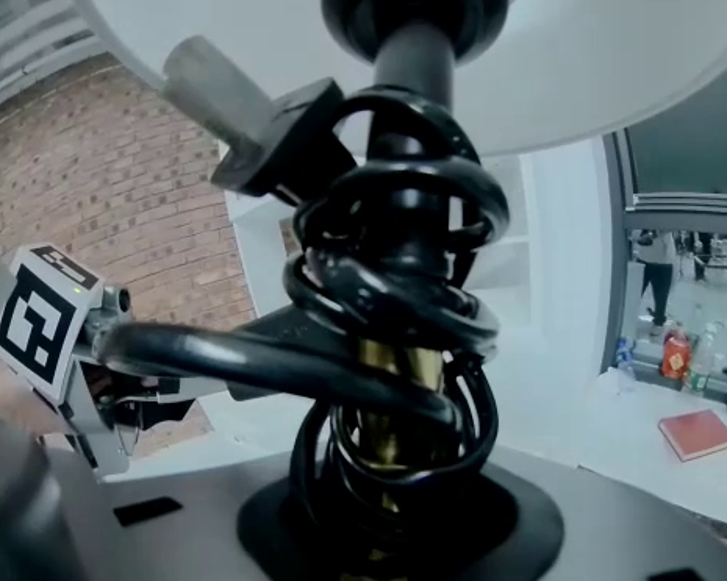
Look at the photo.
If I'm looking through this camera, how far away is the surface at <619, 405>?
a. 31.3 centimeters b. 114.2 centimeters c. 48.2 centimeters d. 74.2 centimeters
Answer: c
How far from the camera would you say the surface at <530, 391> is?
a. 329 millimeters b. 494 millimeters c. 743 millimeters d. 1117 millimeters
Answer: b
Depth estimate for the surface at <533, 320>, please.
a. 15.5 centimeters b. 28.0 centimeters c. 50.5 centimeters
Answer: c
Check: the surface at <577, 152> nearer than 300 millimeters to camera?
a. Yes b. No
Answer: b
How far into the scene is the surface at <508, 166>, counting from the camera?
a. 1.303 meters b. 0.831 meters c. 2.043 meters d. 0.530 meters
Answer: d
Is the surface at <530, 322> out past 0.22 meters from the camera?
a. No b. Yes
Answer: b
